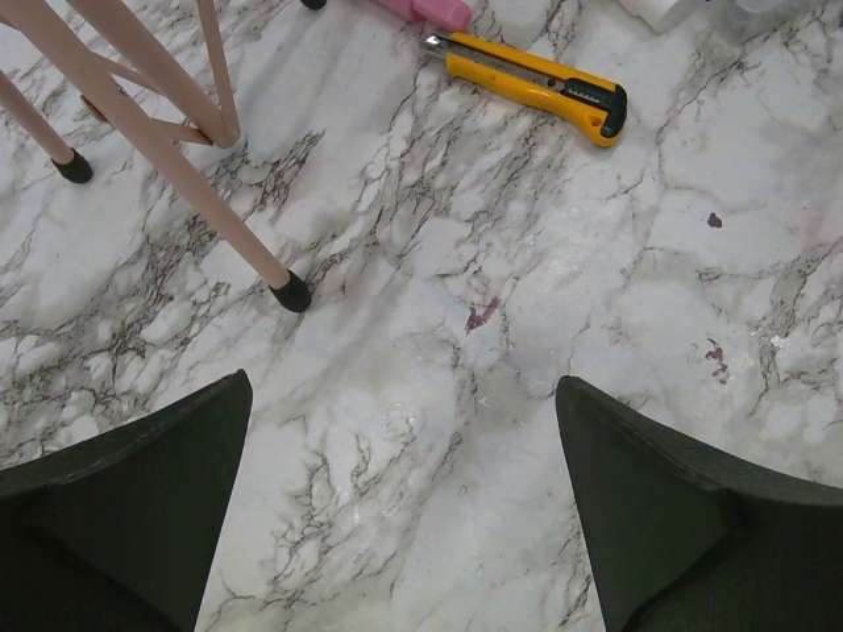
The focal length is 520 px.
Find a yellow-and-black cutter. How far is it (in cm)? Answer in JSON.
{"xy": [589, 102], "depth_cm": 30.9}
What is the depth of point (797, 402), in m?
0.273
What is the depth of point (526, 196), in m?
0.322
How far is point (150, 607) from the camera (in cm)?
9.5
